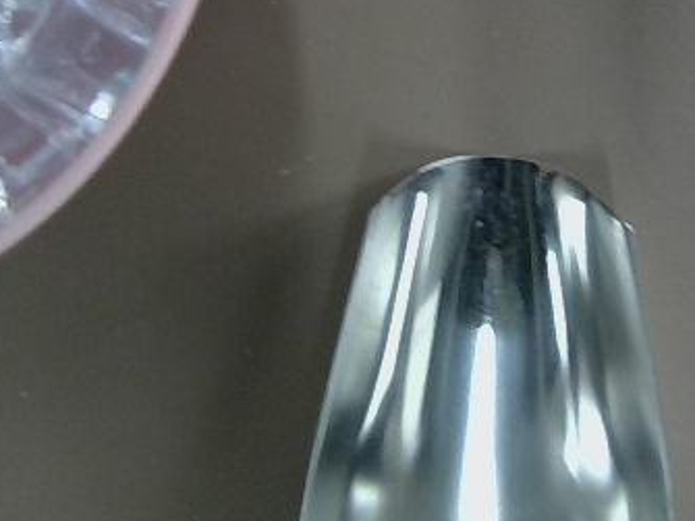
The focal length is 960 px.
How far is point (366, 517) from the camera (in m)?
0.259
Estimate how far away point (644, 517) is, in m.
0.268
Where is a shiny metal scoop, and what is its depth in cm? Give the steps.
Pixel: (490, 507)
Opposite edges: (324, 404), (656, 404)
Apparent span = 656 - 324 = 332 px
Actual span ≈ 9.3 cm
Distance from the camera = focal length * actual span / apparent span = 960 * 9.3 / 332 = 26.9 cm
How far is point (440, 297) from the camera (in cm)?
26.7
